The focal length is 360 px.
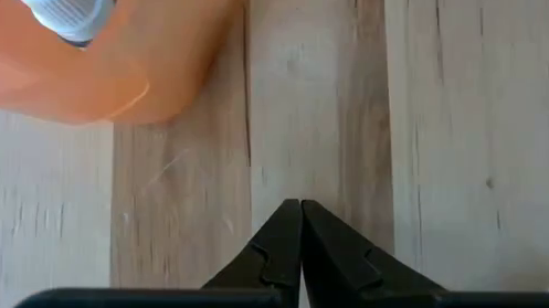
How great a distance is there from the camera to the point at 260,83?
12.1 cm

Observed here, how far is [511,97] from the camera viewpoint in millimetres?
110

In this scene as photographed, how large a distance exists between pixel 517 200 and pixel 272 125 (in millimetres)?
78

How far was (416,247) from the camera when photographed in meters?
0.109

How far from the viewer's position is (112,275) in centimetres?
12.1

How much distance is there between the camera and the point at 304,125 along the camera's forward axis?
0.387ft

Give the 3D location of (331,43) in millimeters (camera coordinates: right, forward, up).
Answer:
(19, 120, 37)

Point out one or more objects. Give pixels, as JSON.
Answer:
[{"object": "orange box", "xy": [82, 54]}]

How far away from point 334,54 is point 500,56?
2.04 inches

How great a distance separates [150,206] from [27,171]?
5.0 centimetres

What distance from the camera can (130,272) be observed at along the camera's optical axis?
0.393 ft

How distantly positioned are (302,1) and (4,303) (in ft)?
0.484

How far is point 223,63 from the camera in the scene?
0.124 metres

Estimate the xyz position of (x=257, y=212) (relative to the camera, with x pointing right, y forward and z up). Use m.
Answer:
(-0.005, 0.117, -0.019)

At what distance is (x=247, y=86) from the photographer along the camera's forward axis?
0.122 m
